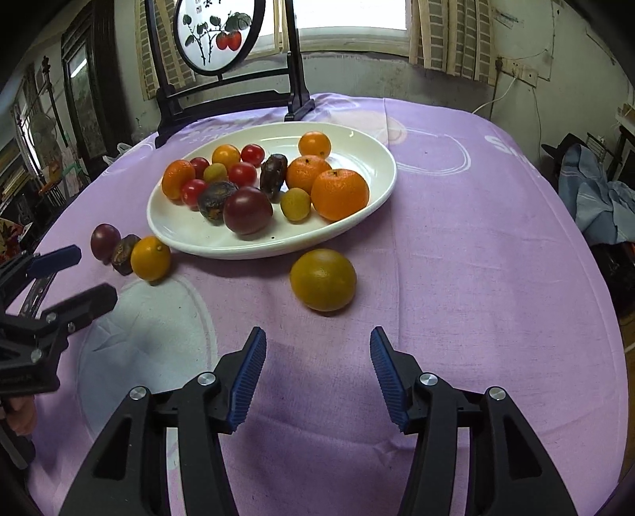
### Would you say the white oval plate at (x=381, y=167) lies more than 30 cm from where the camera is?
No.

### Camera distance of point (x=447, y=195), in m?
0.217 m.

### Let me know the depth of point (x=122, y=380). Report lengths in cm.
12.3 cm.

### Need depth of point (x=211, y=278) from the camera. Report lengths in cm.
17.6 cm.

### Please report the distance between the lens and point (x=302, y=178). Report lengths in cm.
20.0 cm.

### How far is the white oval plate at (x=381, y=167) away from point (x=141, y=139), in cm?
163.1 cm.

